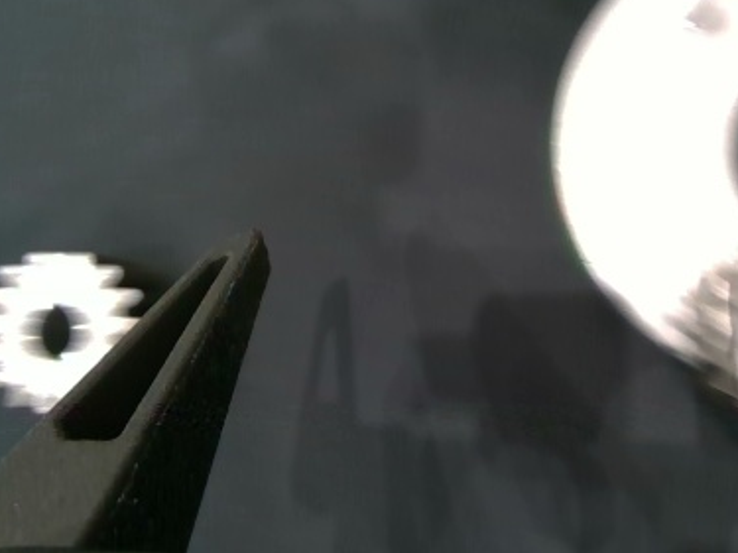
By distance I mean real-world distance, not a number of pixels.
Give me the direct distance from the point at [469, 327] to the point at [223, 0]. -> Approximately 12.3 centimetres.
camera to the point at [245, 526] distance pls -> Close to 18.6 centimetres.
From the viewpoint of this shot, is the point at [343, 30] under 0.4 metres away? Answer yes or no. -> Yes.
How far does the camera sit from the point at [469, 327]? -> Depth: 17.9 centimetres.
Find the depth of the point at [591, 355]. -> 17.2 centimetres, roughly.
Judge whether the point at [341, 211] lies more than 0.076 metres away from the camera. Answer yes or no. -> Yes.
